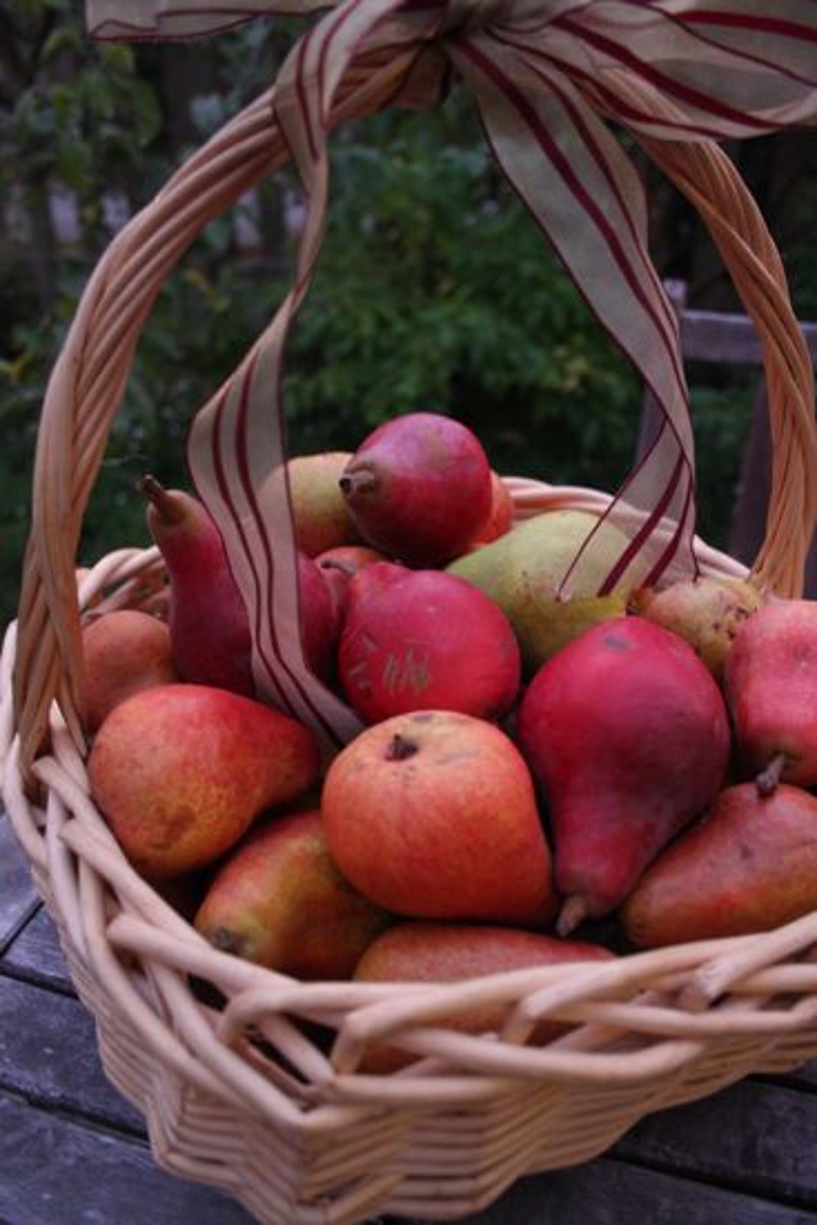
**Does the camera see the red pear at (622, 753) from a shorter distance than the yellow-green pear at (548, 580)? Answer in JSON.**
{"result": true}

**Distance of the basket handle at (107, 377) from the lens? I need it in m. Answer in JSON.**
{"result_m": 0.590}

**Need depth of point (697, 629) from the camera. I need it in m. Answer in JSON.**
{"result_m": 0.679}

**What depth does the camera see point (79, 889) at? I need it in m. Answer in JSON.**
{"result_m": 0.572}

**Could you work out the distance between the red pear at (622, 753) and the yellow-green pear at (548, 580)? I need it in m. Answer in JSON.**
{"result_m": 0.115}

